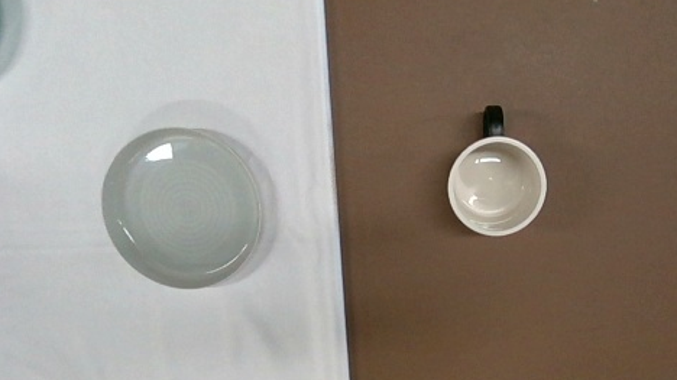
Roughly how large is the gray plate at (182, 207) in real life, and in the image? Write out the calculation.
Real span ~ 18.3 cm
Edges: (103, 208), (264, 208)
Span in the image = 264 - 103 = 161 px
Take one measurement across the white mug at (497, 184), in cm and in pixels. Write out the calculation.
Real span ~ 10.5 cm
Edges: (472, 229), (522, 143)
Span in the image = sqrt((522 - 472)**2 + (229 - 143)**2) = 99 px
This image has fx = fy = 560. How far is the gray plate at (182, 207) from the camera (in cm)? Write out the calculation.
Depth = focal length * real span / span in the image = 560 * 18.3 / 161 = 63.7 cm
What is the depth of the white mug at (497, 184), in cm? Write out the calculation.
Depth = focal length * real span / span in the image = 560 * 10.5 / 99 = 59.4 cm
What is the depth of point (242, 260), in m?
0.65
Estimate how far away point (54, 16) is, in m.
0.60
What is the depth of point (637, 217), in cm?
61.9
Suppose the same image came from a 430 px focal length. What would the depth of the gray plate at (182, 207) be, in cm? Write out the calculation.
Depth = focal length * real span / span in the image = 430 * 18.3 / 161 = 48.9 cm
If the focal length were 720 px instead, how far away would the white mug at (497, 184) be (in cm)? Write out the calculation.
Depth = focal length * real span / span in the image = 720 * 10.5 / 99 = 76.4 cm
